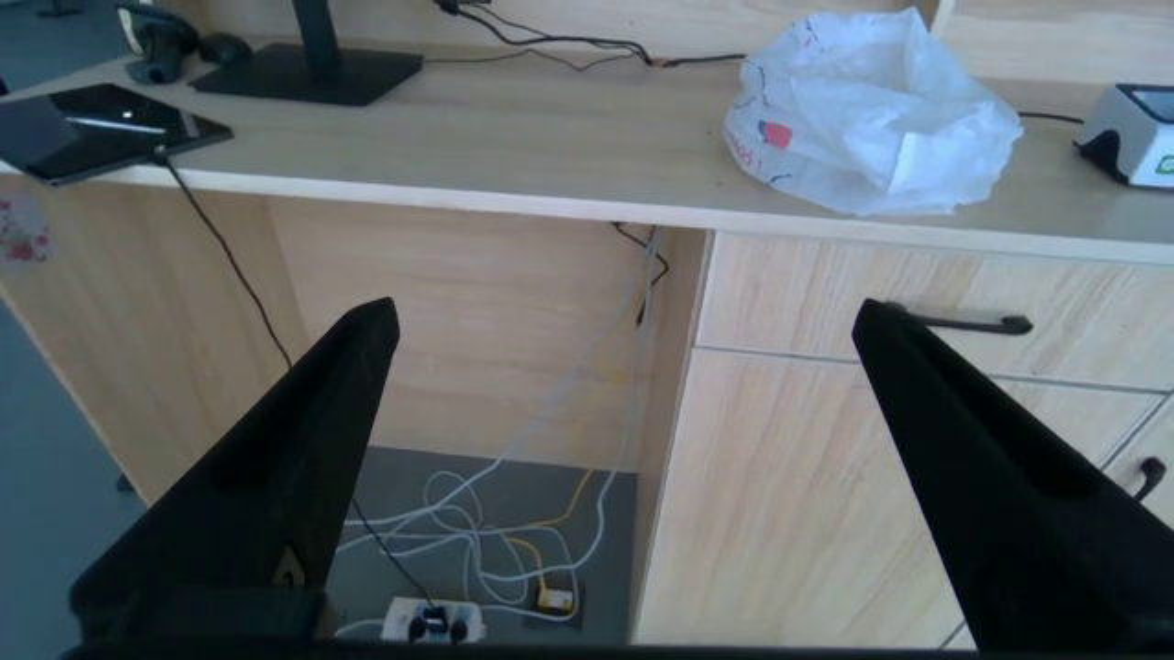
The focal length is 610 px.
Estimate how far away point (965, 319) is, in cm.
54.6
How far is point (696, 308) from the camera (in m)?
0.58
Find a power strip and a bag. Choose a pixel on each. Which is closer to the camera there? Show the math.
Power strip: at (409, 607), depth ≈ 112.8 cm
Bag: at (866, 127), depth ≈ 44.6 cm
Compare the depths: 44.6 < 112.8
Answer: bag
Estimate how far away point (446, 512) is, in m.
1.31
